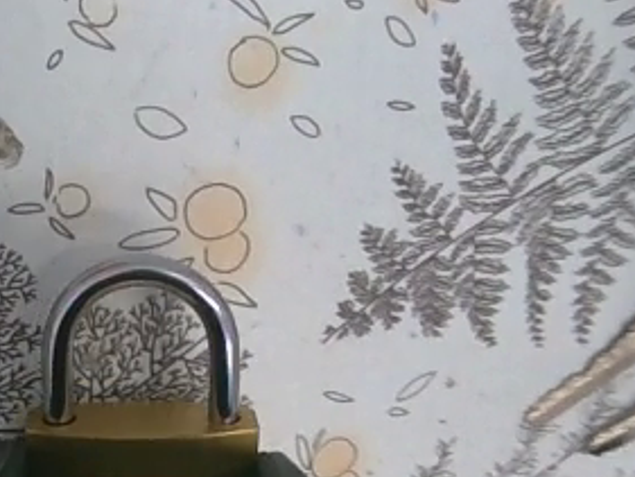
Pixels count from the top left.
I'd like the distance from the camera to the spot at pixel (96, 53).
It's roughly 13.0 centimetres from the lens.
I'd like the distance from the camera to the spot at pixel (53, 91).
It's roughly 12.8 centimetres from the lens.
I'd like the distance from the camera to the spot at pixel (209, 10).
It's roughly 13.7 centimetres from the lens.
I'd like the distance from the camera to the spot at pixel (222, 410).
It's roughly 13.6 centimetres from the lens.
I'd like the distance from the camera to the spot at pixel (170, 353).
It's roughly 15.0 centimetres from the lens.
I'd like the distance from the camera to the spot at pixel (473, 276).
It's roughly 18.0 centimetres from the lens.
